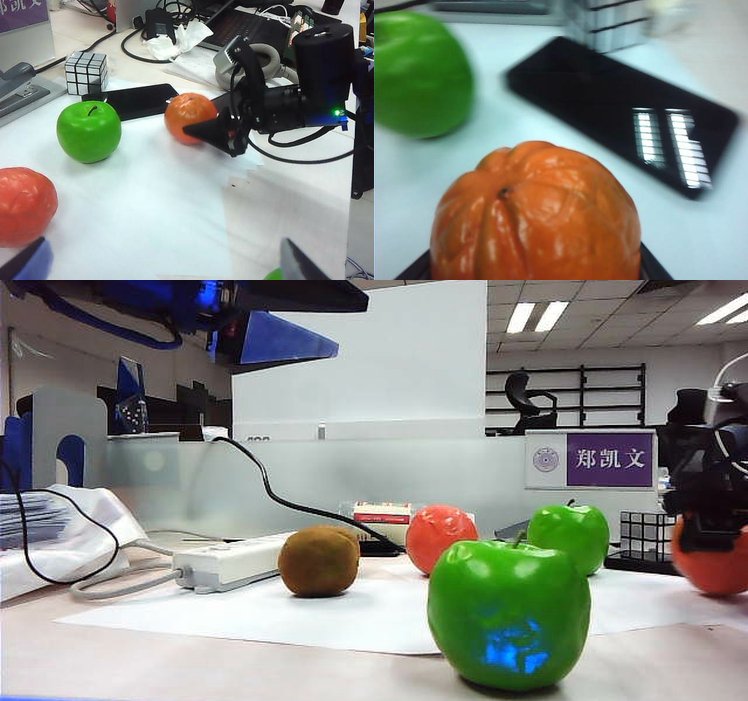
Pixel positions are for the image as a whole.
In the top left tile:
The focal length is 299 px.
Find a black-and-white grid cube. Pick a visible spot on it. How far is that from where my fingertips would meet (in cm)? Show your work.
Where the fingertips would meet: pixel (163, 242), depth: about 9.5 cm
Black-and-white grid cube: pixel (85, 72), depth: about 50.8 cm
Ahead = object depth - fingertip depth = 50.8 - 9.5 = 41.3 cm
Right of the fingertips: about -17.0 cm
Down from the fingertips: about -12.1 cm
Straight-line distance = sqrt(ahead^2 + right^2 + down^2) = sqrt(41.3^2 + (-17.0)^2 + (-12.1)^2) = 46.3 cm
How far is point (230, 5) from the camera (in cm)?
108.5
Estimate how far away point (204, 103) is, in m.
0.43
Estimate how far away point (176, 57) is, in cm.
70.9
